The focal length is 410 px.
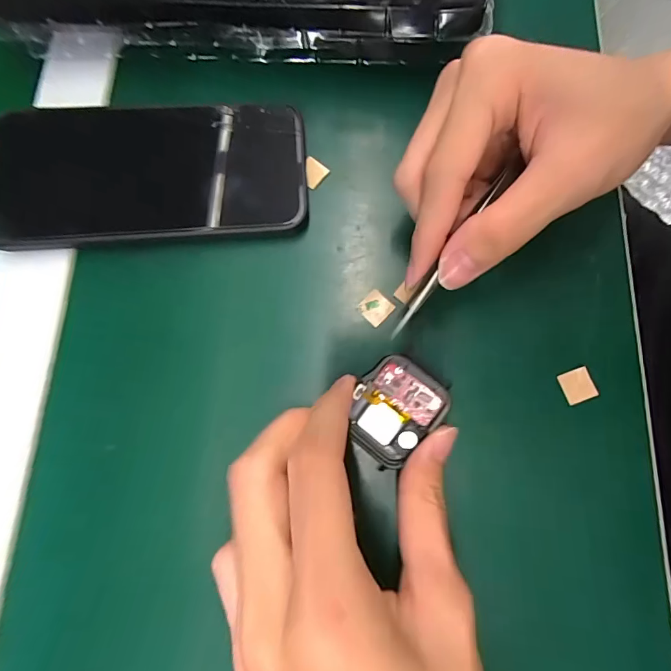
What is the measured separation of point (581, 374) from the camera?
19.6 centimetres

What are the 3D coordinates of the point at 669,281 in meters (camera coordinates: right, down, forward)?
(0.324, -0.051, 0.355)

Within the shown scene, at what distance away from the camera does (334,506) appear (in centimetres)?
13.9

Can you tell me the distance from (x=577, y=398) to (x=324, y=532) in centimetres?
14.3

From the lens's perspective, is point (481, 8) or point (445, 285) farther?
point (481, 8)

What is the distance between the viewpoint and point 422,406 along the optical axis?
0.589 ft

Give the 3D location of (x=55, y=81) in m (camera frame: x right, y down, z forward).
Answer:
(-0.169, -0.157, 0.261)

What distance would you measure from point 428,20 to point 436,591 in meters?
0.261

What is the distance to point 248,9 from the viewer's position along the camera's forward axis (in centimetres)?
20.7

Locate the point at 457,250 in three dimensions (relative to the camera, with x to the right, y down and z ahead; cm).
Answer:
(5.2, -3.5, 16.2)

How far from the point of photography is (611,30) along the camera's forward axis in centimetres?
102.6

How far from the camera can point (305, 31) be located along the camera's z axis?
0.694 ft

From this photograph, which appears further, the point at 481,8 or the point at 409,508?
the point at 481,8

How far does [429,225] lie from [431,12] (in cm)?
12.5

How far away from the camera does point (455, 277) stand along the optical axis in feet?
0.546

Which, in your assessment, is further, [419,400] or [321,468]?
[419,400]

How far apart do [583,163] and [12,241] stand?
10.46 inches

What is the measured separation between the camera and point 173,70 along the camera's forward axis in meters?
0.254

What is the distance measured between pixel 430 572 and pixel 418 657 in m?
0.025

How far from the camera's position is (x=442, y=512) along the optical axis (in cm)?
16.0

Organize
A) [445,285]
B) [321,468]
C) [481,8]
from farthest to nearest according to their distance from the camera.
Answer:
[481,8] → [445,285] → [321,468]

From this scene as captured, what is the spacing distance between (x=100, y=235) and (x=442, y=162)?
6.77 inches

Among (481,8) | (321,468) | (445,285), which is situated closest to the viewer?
(321,468)
